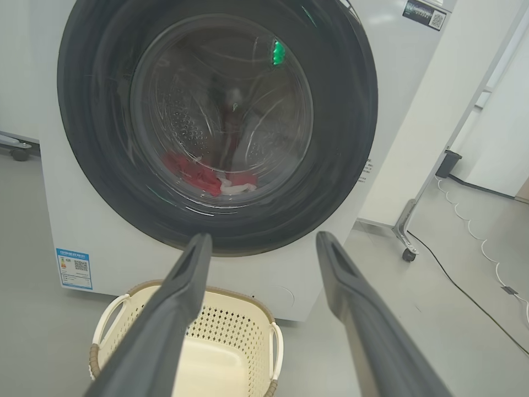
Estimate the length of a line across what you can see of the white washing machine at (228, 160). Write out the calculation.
Physical size ≈ 56.6 cm
Opposite edges: (42, 160), (383, 160)
Apparent size = 383 − 42 = 341 px
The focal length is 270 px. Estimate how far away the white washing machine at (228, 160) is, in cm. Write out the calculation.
Depth = focal length × physical size / apparent size = 270 × 56.6 / 341 = 44.8 cm
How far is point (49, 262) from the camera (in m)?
0.644
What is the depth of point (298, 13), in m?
0.338
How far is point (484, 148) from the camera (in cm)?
255.3
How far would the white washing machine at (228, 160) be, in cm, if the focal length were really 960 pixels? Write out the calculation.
Depth = focal length × physical size / apparent size = 960 × 56.6 / 341 = 159.3 cm
